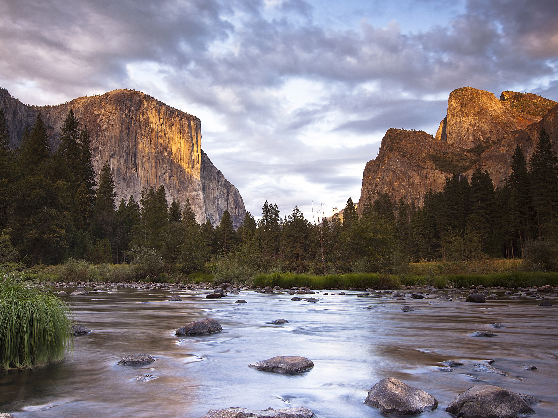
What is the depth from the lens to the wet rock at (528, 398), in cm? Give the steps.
Edge pixels: (515, 394), (539, 403)
Real size parallel to the image plane: about 25.7 cm
Size in the image = sqrt((539 - 515)^2 + (403 - 394)^2) = 26 px
Focal length: about 350 px
Depth = focal length * real size / size in the image = 350 * 25.7 / 26 = 346.0 cm
